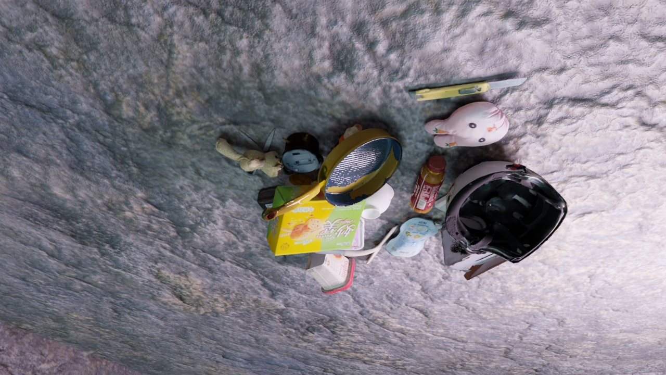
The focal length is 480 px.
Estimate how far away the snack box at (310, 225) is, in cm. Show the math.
Edges: (268, 221), (359, 221)
Real size ≈ 21.8 cm
Apparent size = 359 − 268 = 91 px
Distance = focal length × real size / apparent size = 480 × 21.8 / 91 = 115.0 cm
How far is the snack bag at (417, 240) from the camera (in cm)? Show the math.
Edges: (427, 219), (394, 256)
Real size ≈ 14.0 cm
Apparent size = √((427 − 394)² + (256 − 219)²) = 50 px
Distance = focal length × real size / apparent size = 480 × 14.0 / 50 = 134.4 cm
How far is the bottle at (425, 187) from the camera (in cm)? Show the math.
Edges: (439, 155), (417, 212)
Real size ≈ 14.6 cm
Apparent size = √((439 − 417)² + (212 − 155)²) = 61 px
Distance = focal length × real size / apparent size = 480 × 14.6 / 61 = 114.9 cm
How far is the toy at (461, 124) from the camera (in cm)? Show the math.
Edges: (434, 142), (504, 113)
Real size ≈ 15.4 cm
Apparent size = √((504 − 434)² + (142 − 113)²) = 76 px
Distance = focal length × real size / apparent size = 480 × 15.4 / 76 = 97.3 cm
